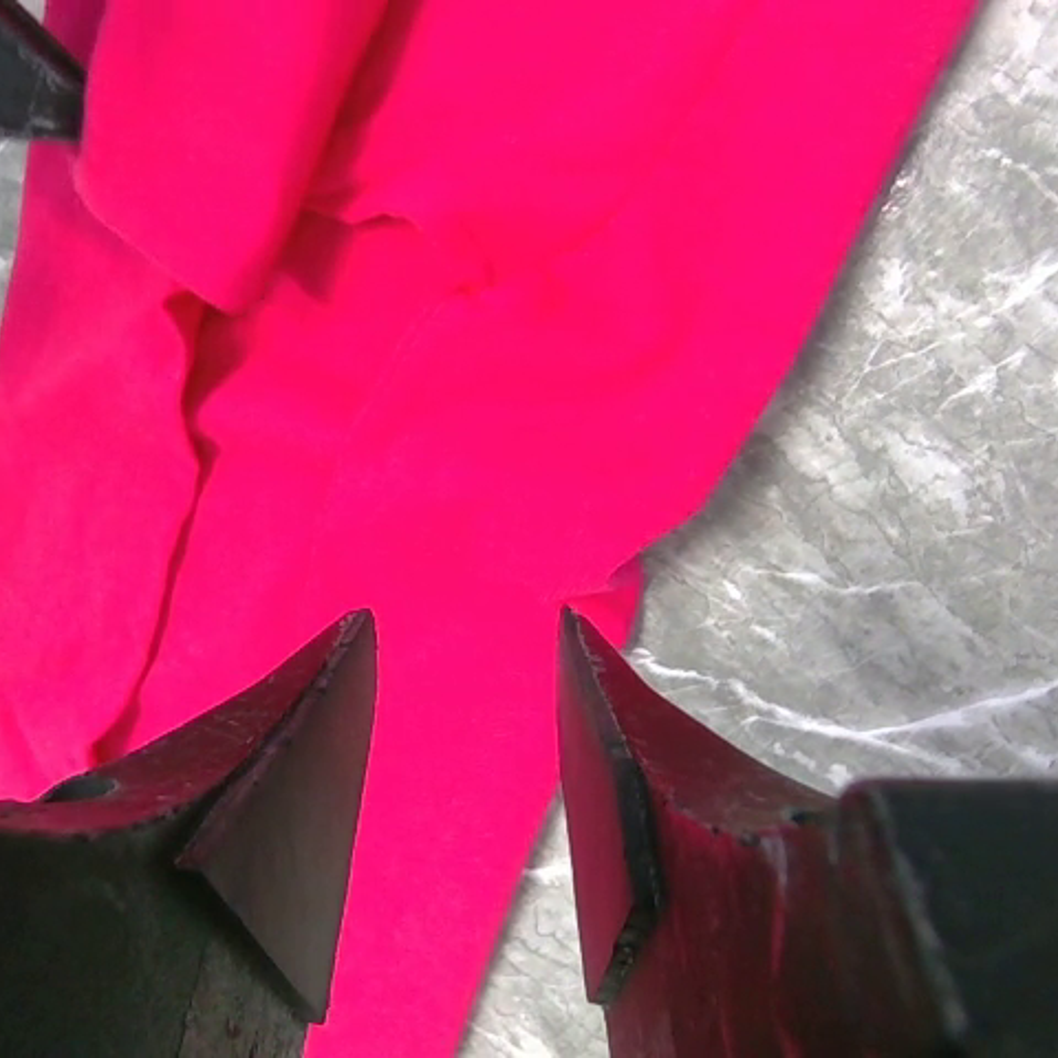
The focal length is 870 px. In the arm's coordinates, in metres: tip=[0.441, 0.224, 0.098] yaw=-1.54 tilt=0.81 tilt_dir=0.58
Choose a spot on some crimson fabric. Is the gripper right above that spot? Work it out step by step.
Crimson fabric: pixel (411, 303)
Going straight down, the gripper lands at: (588, 561)
Offset right in the picture: about -0.056 m
Offset up in the picture: about 0.058 m
Picture right, in the arm's axes = (cos(yaw), sin(yaw)) = (cos(-1.54), sin(-1.54)) = (0.031, -1.000)
Picture up, in the arm's axes = (-sin(yaw), cos(yaw)) = (1.000, 0.031)
Move = offset right * picture right + offset up * picture up = -0.056 * (0.031, -1.000) + 0.058 * (1.000, 0.031) = (0.056, 0.058) m
Target = tip + move = (0.441, 0.224) + (0.056, 0.058) = (0.497, 0.282) m
Distance to move = sqrt(0.056^2 + 0.058^2) = 0.081 m
Lined up (within 0.02 m)? 0.081 >= 0.02, so no
